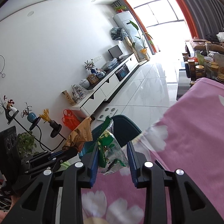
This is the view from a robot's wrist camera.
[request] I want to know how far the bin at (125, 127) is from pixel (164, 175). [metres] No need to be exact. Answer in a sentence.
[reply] distance from the bin at (125, 127) to pixel (164, 175) is roughly 0.30m
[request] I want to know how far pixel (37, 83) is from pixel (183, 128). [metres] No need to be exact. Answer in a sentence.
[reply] distance from pixel (37, 83) to pixel (183, 128) is roughly 1.84m
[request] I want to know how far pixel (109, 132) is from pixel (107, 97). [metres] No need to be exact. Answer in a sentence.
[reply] distance from pixel (109, 132) to pixel (107, 97) is roughly 1.79m
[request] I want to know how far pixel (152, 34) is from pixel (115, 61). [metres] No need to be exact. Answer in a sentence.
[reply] distance from pixel (152, 34) to pixel (115, 61) is roughly 2.01m
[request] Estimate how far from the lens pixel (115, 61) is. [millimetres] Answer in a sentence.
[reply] In camera coordinates, pixel (115, 61) has a depth of 2220mm.
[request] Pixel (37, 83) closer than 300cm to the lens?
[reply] yes
